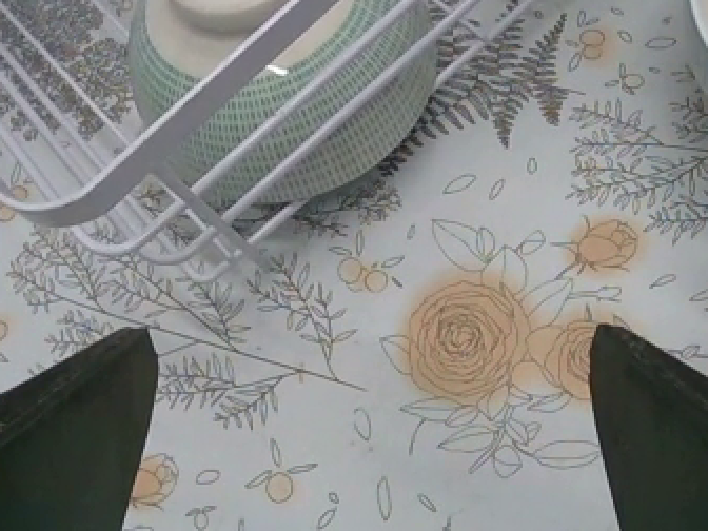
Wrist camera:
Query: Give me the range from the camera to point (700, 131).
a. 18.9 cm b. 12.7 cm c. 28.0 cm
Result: c. 28.0 cm
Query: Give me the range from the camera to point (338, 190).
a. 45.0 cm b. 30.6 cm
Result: b. 30.6 cm
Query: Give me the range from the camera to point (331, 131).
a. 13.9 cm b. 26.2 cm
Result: b. 26.2 cm
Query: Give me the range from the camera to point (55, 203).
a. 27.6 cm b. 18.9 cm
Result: b. 18.9 cm
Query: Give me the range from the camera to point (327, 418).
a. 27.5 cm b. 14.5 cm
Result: a. 27.5 cm
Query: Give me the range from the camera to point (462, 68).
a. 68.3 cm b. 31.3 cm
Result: b. 31.3 cm
